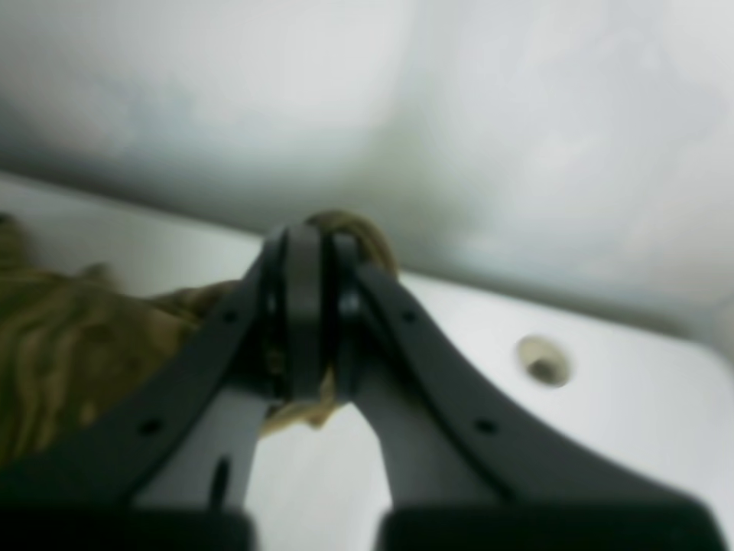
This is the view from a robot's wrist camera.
Depth to the spot at (105,203), please. (in cm) Just the number. 52.0
Let me know the depth of the spot at (452,52). (in cm) Just the number. 38.4
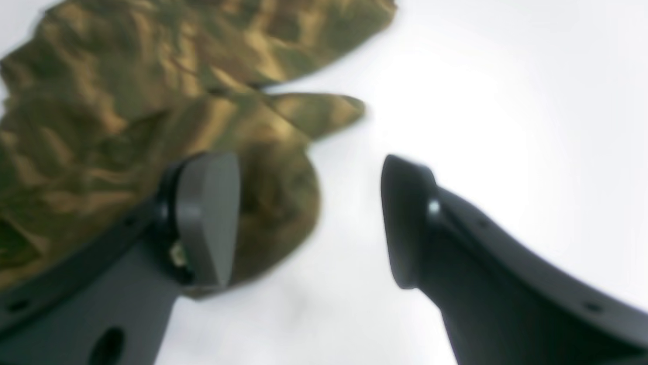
Depth to the spot at (483,173), please. (in cm) Just the number. 24.4
Let me know the depth of the spot at (273,159). (in cm) Just the number. 23.7
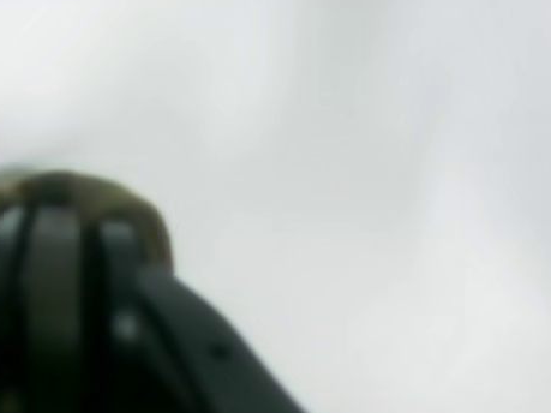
Depth to the spot at (123,403), please. (in cm) Just the number. 9.2
Let me know the depth of the spot at (349,115). (in cm) Just the number. 14.9
